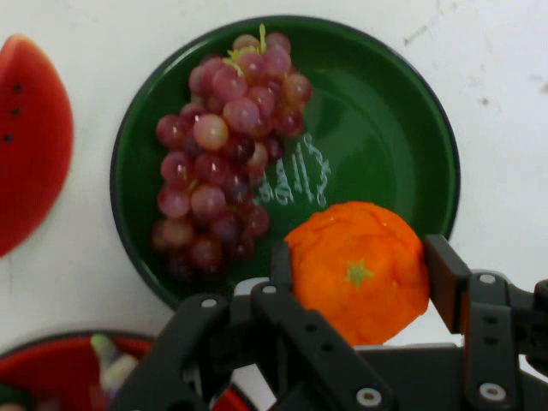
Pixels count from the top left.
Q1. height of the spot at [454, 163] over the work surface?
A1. Its height is 33 millimeters.

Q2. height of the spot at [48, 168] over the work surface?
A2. Its height is 30 millimeters.

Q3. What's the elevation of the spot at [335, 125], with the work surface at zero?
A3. It's 0 millimeters up.

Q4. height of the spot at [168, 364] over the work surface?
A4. It's 234 millimeters up.

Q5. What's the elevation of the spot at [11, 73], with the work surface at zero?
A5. It's 73 millimeters up.

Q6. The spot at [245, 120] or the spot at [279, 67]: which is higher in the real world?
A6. The spot at [245, 120] is higher.

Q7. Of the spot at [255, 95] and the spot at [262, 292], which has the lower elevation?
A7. It's the spot at [255, 95].

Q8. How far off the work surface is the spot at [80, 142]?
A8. It's 0 millimeters up.

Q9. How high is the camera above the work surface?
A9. The camera is at 350 millimeters.

